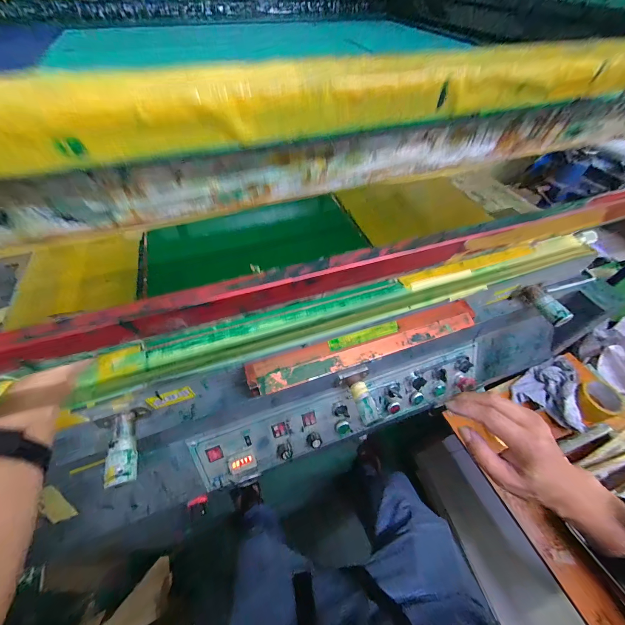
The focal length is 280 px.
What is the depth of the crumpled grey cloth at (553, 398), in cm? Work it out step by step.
Edge pixels: (510, 389), (579, 389)
Real size ~ 17.1 cm
Apparent size = 579 - 510 = 69 px
Distance = focal length * real size / apparent size = 280 * 17.1 / 69 = 69.4 cm
